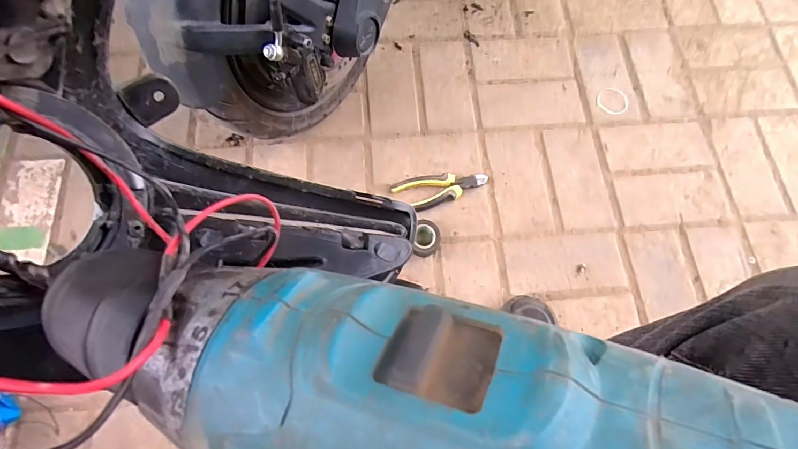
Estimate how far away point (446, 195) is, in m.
0.671
